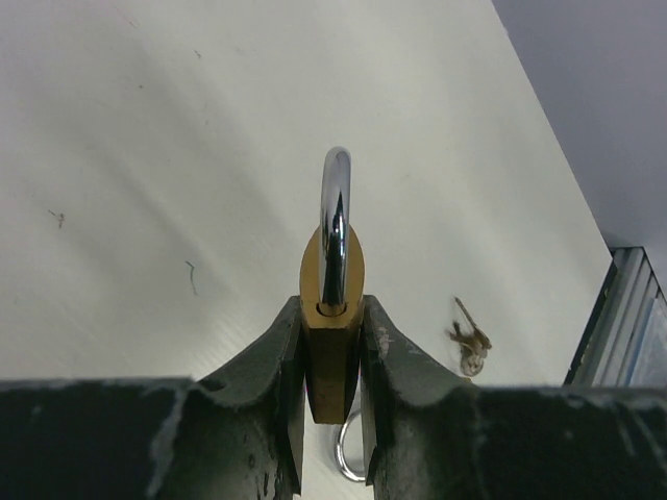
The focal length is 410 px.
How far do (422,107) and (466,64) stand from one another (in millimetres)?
77

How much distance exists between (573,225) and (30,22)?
1.496 ft

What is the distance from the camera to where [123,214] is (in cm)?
18.0

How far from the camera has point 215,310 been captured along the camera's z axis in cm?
19.9

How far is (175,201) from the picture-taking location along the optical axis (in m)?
0.193

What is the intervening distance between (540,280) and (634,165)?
214 millimetres

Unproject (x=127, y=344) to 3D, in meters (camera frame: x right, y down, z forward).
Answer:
(-0.092, 0.041, 0.175)

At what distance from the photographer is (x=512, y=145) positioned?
14.50 inches

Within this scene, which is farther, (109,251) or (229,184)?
(229,184)

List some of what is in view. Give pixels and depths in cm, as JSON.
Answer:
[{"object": "table", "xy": [156, 156], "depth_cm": 19.0}, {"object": "brass padlock", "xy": [334, 260], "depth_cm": 9.2}]

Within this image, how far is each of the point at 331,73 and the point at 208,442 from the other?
0.837 feet

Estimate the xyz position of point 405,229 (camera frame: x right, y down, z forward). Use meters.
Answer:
(0.045, -0.013, 0.280)

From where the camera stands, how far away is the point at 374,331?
104mm

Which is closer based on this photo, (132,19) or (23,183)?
(23,183)

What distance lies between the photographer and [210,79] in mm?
209

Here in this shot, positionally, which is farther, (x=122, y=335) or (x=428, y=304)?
(x=428, y=304)

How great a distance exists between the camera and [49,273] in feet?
0.531

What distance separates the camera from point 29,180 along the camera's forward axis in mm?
161
